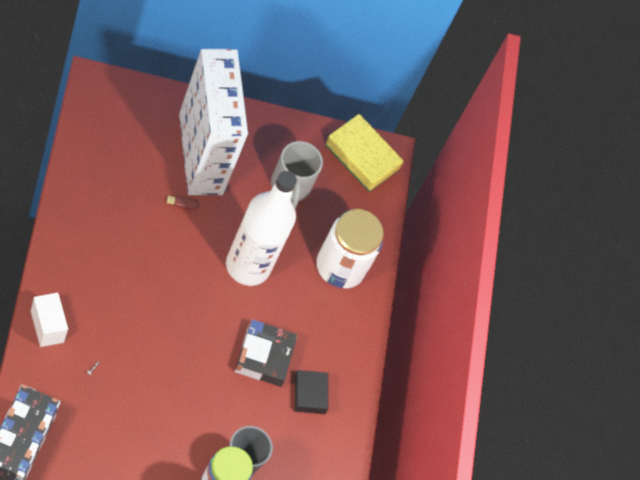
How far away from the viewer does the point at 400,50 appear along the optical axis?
149.14 inches

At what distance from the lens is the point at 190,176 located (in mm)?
3539

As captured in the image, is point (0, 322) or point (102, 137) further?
point (0, 322)

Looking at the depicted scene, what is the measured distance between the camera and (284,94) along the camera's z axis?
3.967m

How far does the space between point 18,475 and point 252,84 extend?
1042 millimetres

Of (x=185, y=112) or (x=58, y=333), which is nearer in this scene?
(x=58, y=333)

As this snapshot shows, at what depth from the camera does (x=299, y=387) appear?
3.422m

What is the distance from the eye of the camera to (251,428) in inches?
129.73

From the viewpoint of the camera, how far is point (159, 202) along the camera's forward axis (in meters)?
3.542

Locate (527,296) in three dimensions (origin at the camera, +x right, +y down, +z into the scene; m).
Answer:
(0.457, 0.125, 4.715)

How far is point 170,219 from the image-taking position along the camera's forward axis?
3.532 m

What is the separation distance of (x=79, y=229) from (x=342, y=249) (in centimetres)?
43.1

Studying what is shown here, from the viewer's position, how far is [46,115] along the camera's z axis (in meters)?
4.644

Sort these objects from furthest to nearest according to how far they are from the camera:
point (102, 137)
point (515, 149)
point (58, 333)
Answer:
point (515, 149), point (102, 137), point (58, 333)

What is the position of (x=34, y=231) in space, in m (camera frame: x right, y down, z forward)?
(-0.463, -0.014, 3.466)

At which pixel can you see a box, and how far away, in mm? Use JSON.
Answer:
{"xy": [266, 353], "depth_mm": 3431}

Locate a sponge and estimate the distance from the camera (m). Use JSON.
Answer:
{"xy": [364, 153], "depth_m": 3.635}

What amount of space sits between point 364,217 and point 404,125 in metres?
1.402

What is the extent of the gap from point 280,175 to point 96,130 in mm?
448
